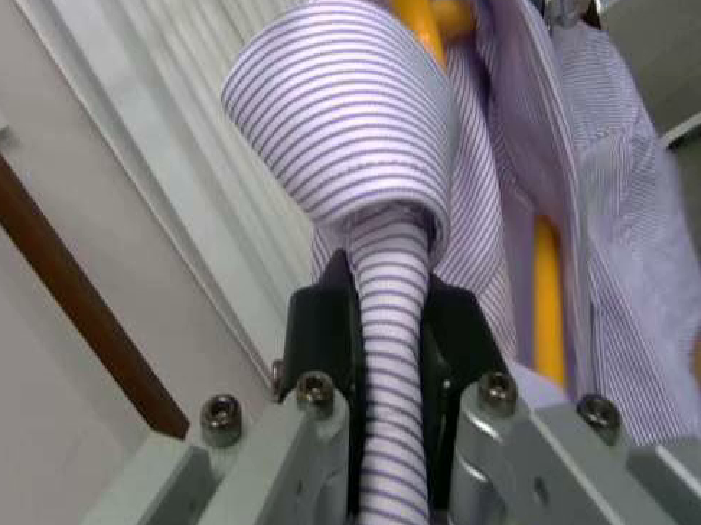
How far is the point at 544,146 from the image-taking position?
0.585 feet

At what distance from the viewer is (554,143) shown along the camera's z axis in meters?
0.174

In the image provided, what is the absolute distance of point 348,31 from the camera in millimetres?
129

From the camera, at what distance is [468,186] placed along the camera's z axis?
0.174m

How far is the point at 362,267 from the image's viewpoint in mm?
121
